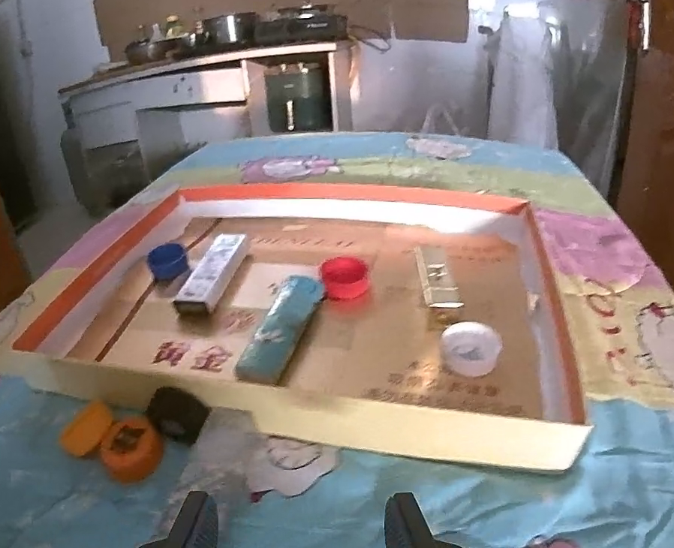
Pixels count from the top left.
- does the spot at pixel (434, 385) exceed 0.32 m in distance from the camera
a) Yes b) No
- b
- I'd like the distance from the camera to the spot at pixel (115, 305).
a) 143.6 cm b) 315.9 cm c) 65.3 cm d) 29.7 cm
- d
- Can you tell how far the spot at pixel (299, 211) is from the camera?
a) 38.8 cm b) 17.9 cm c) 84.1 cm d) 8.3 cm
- a
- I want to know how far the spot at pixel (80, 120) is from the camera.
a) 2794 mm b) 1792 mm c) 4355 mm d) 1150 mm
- b
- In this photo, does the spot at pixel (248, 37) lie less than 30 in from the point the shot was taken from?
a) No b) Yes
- a
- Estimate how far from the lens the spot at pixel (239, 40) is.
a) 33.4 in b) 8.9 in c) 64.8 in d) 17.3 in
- c
